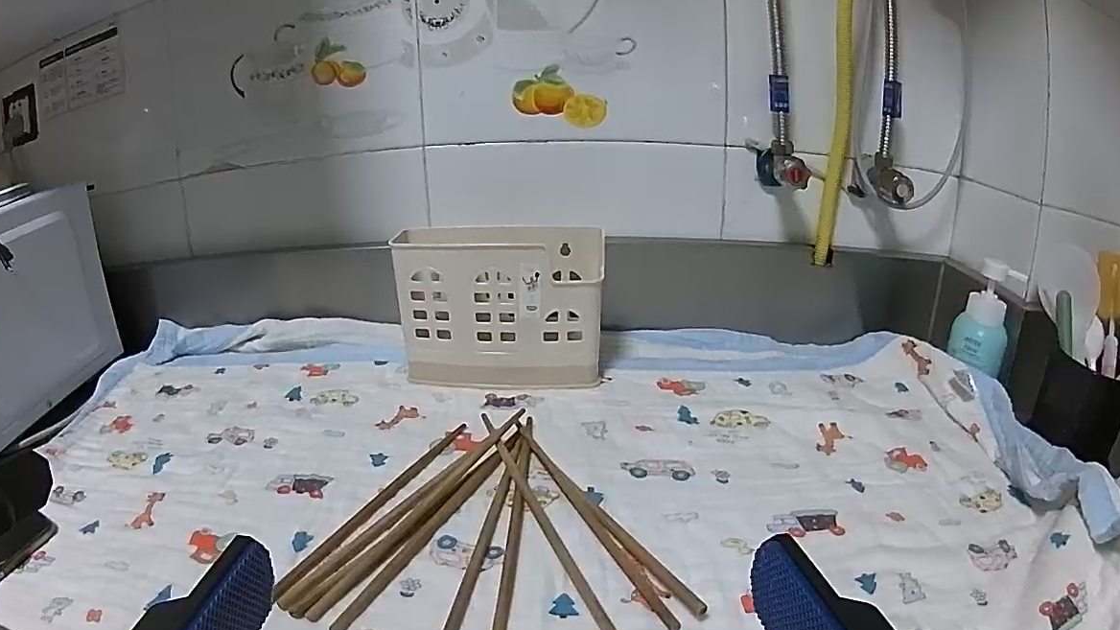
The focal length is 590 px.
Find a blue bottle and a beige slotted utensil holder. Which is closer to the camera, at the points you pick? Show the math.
Blue bottle: pixel (979, 323), depth ~ 45.8 cm
Beige slotted utensil holder: pixel (500, 306), depth ~ 53.5 cm
Comparison: 45.8 < 53.5
Closer: blue bottle
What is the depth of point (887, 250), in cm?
60.4
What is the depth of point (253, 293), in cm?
67.8
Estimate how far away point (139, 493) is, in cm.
42.3
